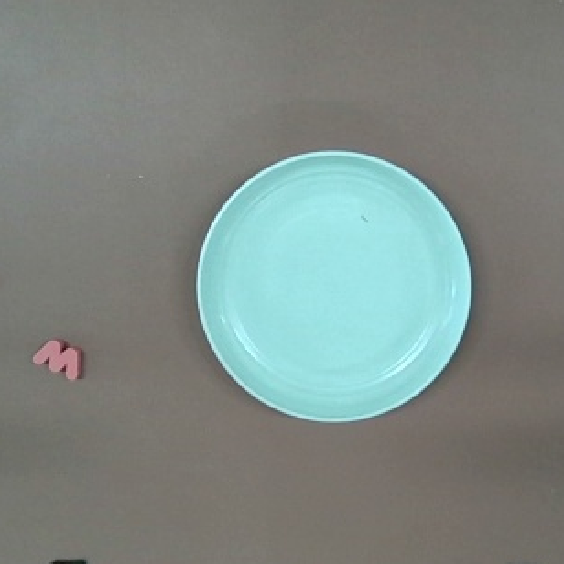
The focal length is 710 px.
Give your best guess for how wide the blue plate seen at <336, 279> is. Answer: 19.7 centimeters
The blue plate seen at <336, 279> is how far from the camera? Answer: 53.2 centimeters
